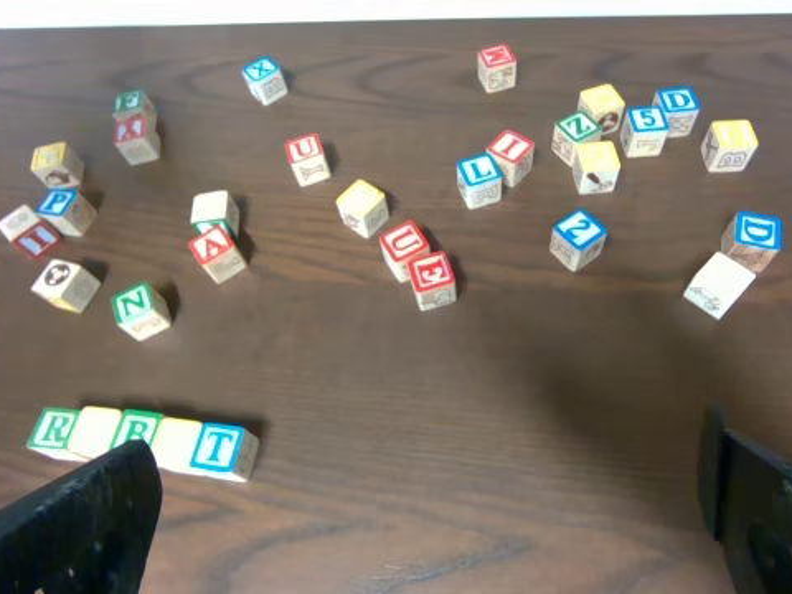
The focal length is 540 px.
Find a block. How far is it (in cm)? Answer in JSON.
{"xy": [578, 240], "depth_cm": 40.2}
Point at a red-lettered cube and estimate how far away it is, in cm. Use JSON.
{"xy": [405, 245], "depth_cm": 41.4}
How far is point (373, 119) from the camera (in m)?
0.531
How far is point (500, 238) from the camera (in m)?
0.446
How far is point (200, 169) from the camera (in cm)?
51.8
